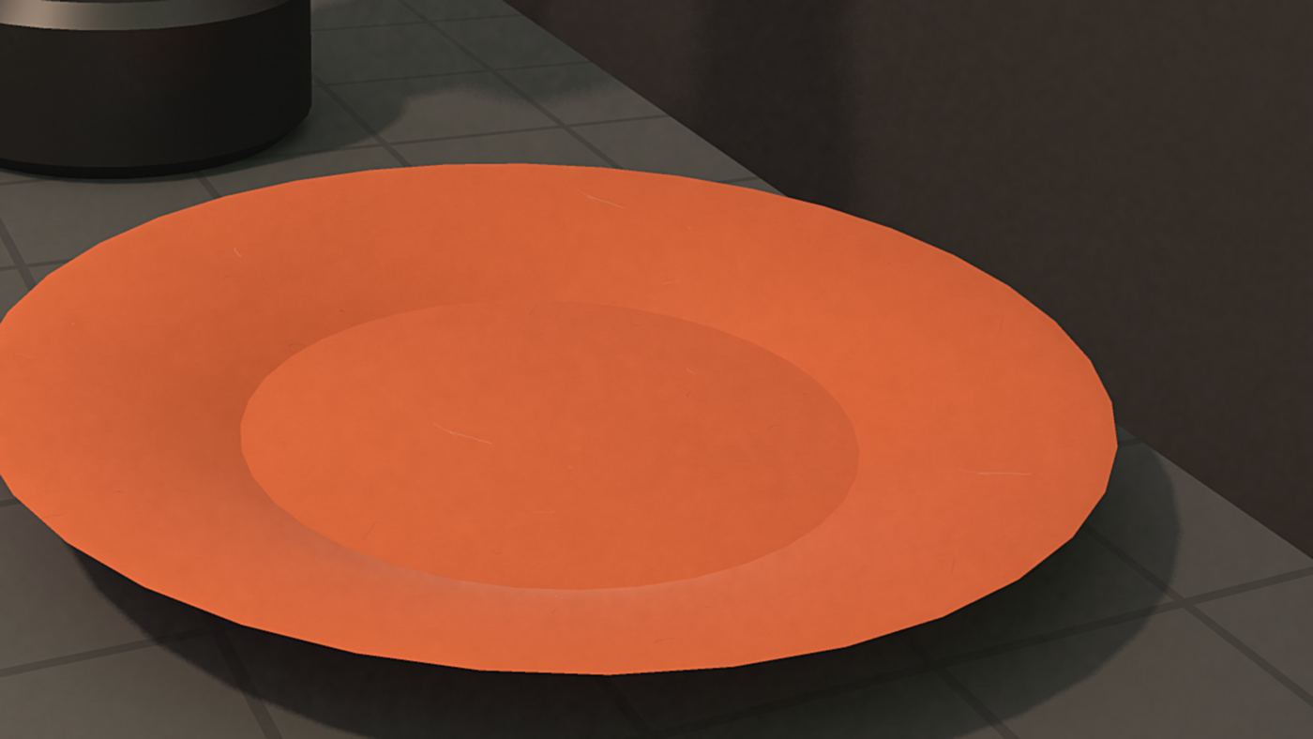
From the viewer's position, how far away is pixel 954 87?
50.1 centimetres

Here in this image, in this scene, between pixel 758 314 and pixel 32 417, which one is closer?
pixel 32 417

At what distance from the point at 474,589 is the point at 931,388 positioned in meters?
0.088

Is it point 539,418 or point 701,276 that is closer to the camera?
point 539,418

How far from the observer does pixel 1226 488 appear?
1.420 feet

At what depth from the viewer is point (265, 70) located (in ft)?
1.302

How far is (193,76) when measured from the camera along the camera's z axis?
384 mm

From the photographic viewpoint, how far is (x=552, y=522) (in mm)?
274

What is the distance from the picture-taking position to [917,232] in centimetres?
52.5

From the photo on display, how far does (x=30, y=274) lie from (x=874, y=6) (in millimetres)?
257

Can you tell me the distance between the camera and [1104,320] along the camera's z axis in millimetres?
462

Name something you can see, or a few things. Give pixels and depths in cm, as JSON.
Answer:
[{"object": "plate", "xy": [548, 418], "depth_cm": 30.2}]

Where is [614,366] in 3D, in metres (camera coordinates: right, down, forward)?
(-0.007, -0.001, 0.320)

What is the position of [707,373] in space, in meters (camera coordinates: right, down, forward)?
(0.008, 0.001, 0.320)

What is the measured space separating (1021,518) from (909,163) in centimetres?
27.1

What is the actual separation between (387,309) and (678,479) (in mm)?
70

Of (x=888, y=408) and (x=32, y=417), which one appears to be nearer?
(x=32, y=417)

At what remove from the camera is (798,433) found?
30.3 centimetres
